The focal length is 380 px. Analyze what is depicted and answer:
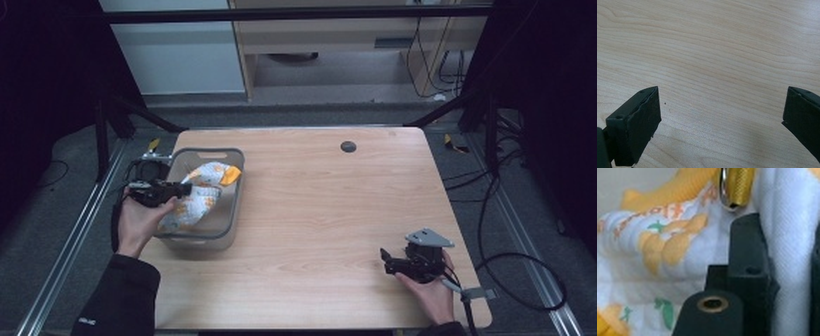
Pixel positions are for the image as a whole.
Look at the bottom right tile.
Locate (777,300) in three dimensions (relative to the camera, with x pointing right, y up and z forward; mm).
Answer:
(16, -11, 87)

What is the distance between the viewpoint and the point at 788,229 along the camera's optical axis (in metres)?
0.086

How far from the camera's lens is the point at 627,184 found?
0.958 ft

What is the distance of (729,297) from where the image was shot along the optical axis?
7.5 cm

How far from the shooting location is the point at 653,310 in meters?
0.171

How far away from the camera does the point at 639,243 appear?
0.167 meters

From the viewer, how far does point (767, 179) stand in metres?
0.092

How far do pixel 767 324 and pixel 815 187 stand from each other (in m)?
0.034

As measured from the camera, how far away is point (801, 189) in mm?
86

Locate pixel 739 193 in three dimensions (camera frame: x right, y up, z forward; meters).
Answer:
(0.009, 0.018, 0.111)

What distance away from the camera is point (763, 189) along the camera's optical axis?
9.3 centimetres

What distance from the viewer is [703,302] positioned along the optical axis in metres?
0.074

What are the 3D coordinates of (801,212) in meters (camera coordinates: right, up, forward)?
(0.022, 0.009, 0.086)
